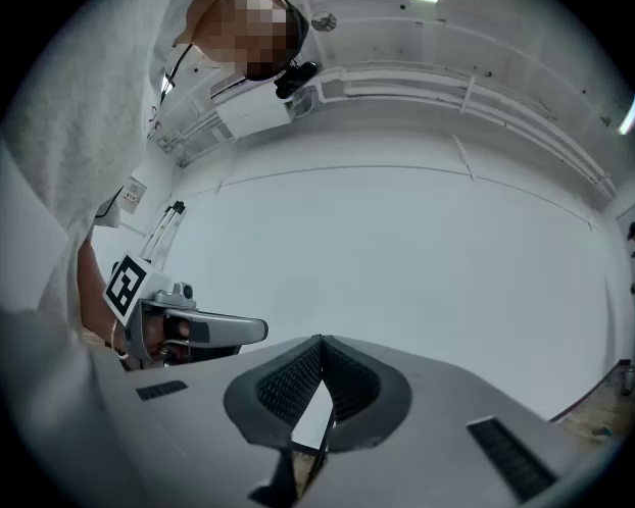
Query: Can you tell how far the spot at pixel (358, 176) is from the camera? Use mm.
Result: 1103 millimetres.
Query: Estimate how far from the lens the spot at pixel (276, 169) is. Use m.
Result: 1.395 metres.
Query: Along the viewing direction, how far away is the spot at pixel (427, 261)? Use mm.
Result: 766 millimetres.
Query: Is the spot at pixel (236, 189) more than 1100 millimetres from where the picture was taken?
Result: Yes.
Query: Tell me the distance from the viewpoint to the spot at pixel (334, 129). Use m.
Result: 1.455 metres.
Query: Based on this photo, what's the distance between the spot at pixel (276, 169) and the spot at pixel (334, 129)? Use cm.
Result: 82.6 centimetres.
